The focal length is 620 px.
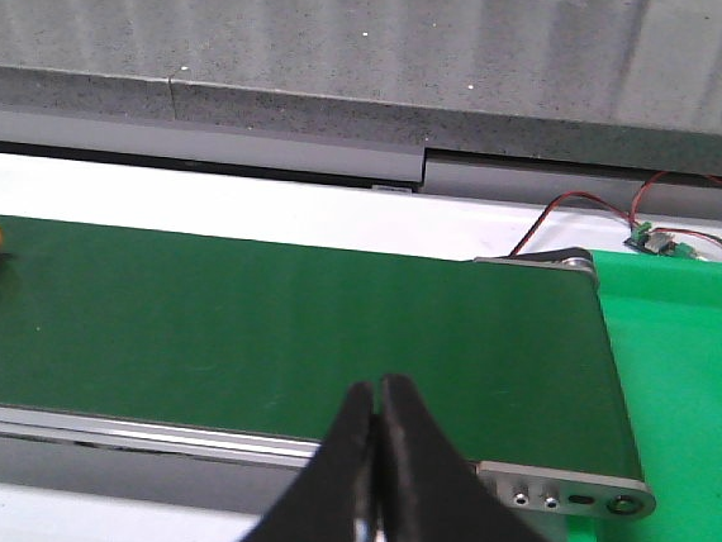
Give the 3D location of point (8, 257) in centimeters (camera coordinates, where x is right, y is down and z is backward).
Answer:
(-21.7, -0.8, -39.2)

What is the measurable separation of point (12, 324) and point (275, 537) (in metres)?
0.335

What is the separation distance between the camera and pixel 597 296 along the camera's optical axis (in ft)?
1.243

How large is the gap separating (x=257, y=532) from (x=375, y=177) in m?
0.535

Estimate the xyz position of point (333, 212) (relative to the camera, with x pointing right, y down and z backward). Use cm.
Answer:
(-2.4, -5.3, -55.7)

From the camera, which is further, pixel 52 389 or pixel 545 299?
pixel 545 299

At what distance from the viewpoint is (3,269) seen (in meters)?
0.385

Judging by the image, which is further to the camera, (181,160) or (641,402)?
(181,160)

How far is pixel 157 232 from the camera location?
1.366 ft

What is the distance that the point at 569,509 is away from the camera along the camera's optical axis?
290 mm

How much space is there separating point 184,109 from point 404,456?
52.2 centimetres

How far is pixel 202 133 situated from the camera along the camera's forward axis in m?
0.580

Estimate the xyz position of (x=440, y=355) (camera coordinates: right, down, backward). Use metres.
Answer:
(0.043, 0.046, -0.340)

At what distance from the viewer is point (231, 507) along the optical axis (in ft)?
1.110

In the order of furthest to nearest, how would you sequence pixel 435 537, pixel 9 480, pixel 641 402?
pixel 641 402 > pixel 9 480 > pixel 435 537

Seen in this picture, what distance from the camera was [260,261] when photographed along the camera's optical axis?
397 millimetres

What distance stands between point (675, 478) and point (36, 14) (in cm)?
71.9

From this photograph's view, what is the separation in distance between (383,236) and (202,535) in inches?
11.02

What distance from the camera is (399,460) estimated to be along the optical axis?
0.085 meters

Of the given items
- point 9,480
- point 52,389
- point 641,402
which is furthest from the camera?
point 641,402

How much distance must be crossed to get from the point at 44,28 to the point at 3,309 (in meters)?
0.396

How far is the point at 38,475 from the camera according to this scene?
1.120 feet

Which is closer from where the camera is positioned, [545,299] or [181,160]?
[545,299]
